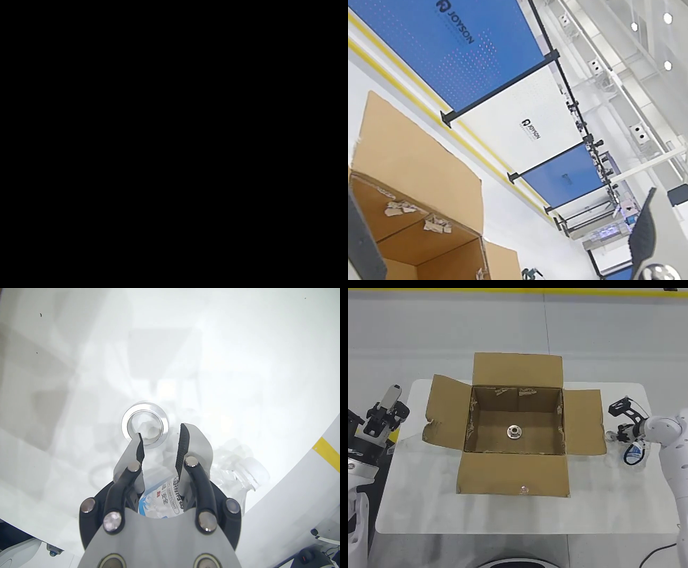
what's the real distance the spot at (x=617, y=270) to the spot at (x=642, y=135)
Approx. 3.82 meters.
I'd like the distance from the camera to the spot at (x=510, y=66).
Approx. 2.66 meters.
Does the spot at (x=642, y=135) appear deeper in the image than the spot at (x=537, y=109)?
Yes.
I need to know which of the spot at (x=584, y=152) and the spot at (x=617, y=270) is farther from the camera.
The spot at (x=617, y=270).
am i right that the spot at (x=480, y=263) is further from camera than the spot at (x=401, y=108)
No.
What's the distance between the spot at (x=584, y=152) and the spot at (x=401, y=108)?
Approx. 2.46 meters.
